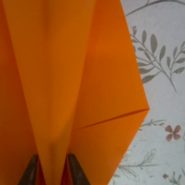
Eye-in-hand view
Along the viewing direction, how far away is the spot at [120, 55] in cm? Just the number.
9.7
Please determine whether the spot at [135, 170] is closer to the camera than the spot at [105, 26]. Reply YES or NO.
NO.
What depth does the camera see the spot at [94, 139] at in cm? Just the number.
9.7
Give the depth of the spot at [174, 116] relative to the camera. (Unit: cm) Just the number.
11.7
